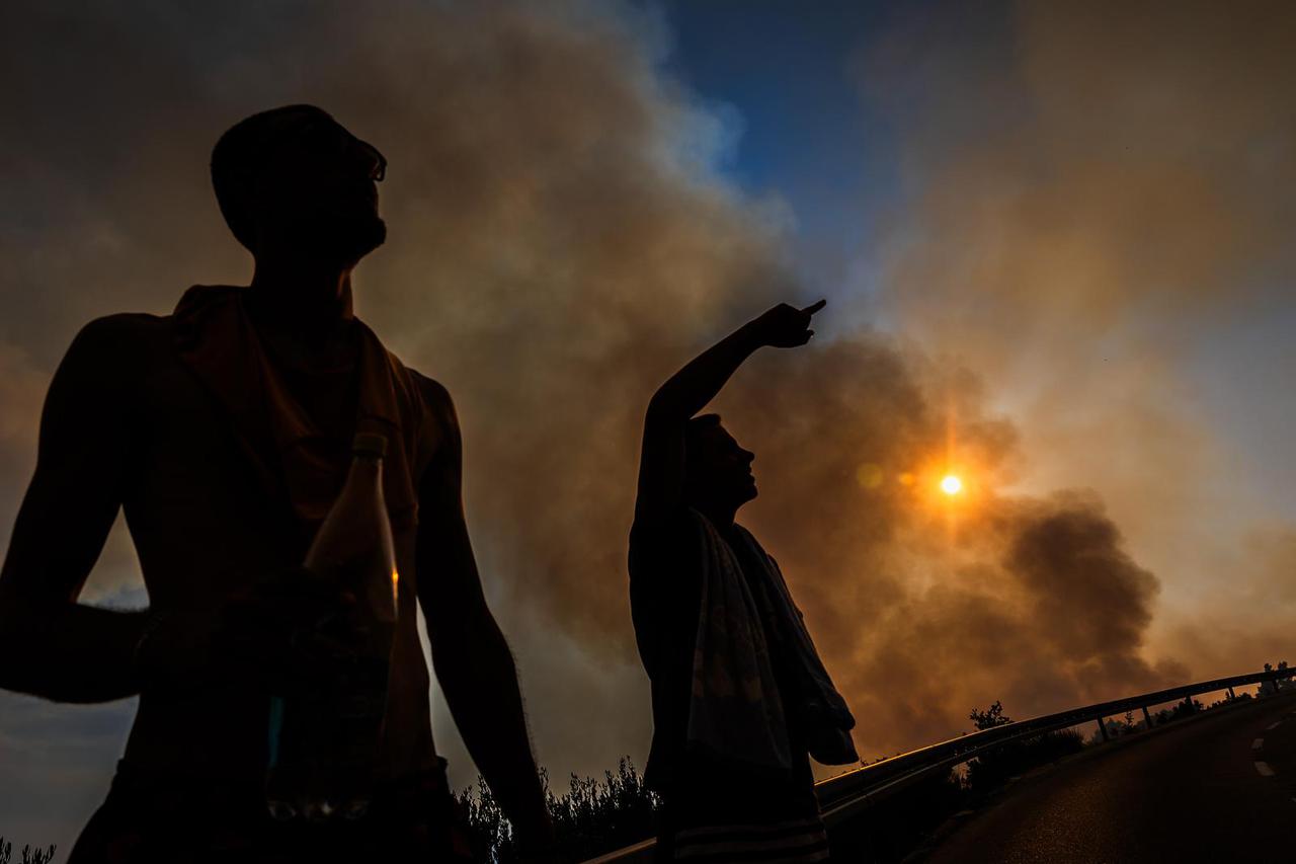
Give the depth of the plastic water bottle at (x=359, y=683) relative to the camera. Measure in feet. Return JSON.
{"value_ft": 2.6}
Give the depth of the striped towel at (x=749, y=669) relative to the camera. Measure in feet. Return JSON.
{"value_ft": 5.7}
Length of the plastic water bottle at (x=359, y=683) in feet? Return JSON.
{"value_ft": 1.0}
